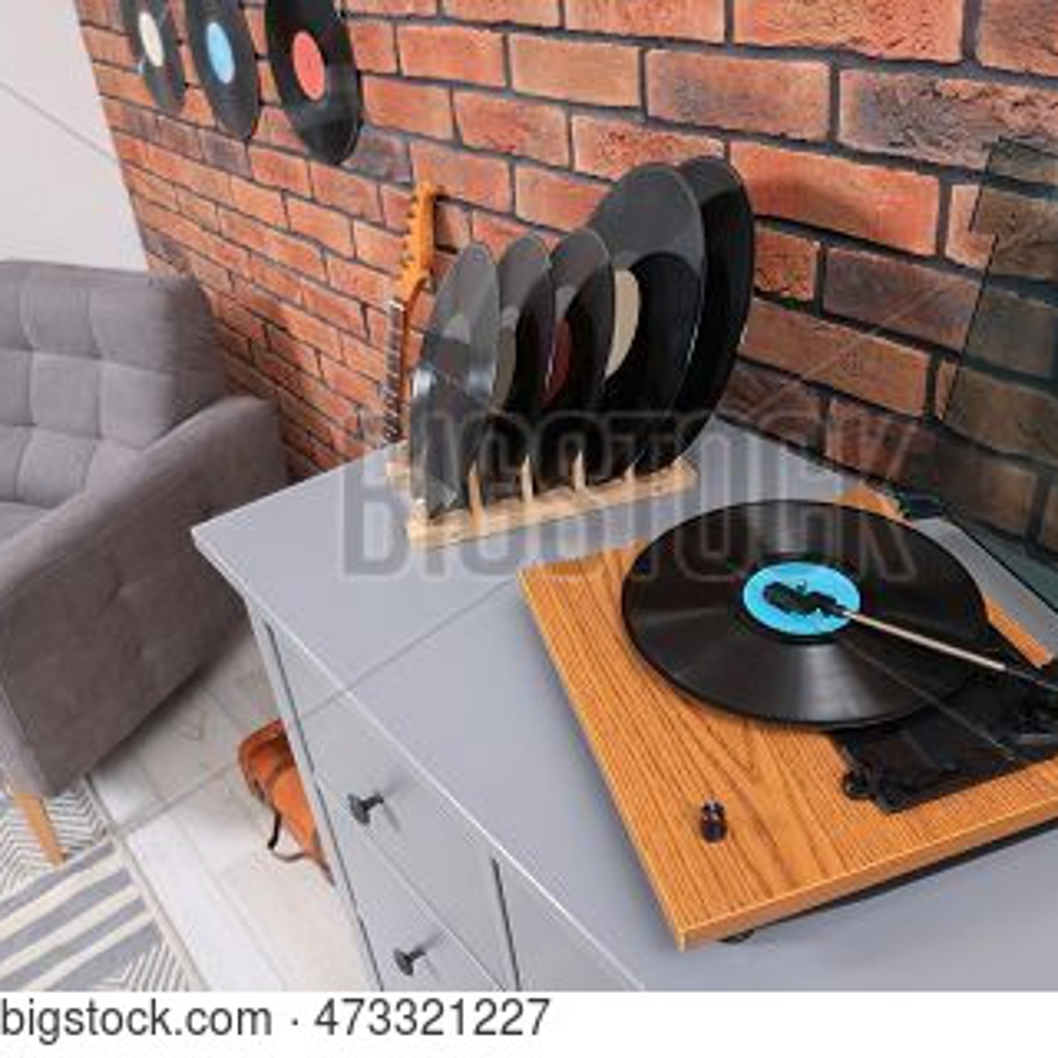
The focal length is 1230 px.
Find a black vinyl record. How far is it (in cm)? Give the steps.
Position in the image: (788, 649)
Edge pixels: (623, 596), (990, 633)
Size in the image = √((990 - 623)² + (633 - 596)²) = 369 px
True size ≈ 29.4 cm
Distance from the camera = focal length · true size / size in the image = 1230 · 29.4 / 369 = 98.0 cm
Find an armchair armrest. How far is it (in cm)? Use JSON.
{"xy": [104, 600], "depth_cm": 182.5}
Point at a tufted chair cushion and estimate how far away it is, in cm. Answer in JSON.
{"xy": [77, 375], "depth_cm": 216.0}
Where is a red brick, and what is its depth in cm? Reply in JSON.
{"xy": [963, 117], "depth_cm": 107.7}
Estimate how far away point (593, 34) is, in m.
1.32
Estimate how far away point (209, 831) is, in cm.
192.0
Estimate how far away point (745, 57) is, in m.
1.20
